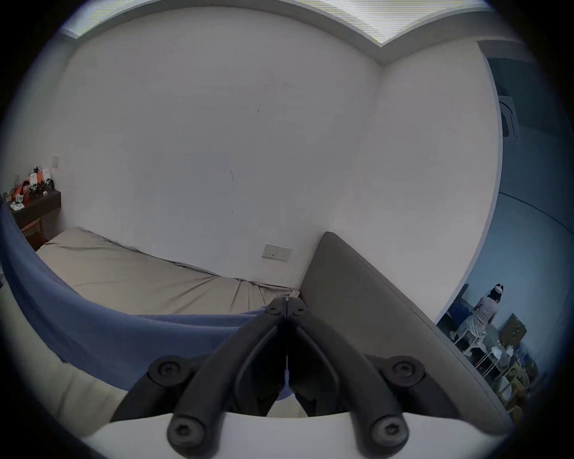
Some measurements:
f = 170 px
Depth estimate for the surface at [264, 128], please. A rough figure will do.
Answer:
About 82 centimeters from the camera.
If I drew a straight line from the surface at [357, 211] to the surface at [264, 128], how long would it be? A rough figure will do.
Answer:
They're about 69 centimeters apart.
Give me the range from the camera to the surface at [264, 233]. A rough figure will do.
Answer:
It's 103 centimeters away.
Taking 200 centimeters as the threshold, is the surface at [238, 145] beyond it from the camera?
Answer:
No
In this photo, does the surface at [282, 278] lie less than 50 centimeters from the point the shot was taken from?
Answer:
No
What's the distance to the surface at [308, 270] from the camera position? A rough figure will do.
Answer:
114 centimeters from the camera.
